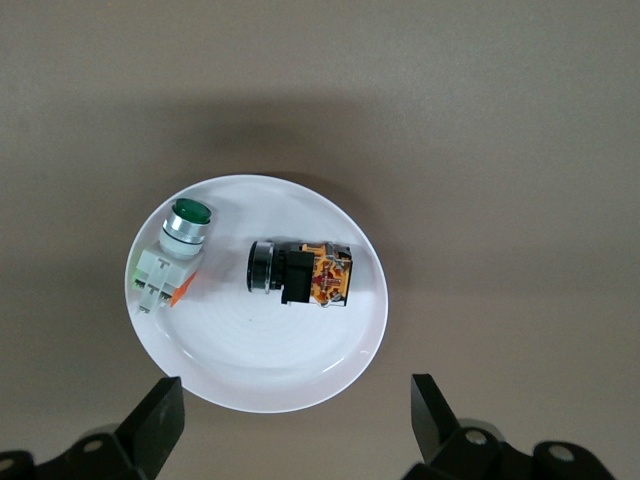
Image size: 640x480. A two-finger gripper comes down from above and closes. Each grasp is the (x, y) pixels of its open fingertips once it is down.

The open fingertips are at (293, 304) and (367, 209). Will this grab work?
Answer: Yes

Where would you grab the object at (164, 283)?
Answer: [[122, 240], [211, 279]]

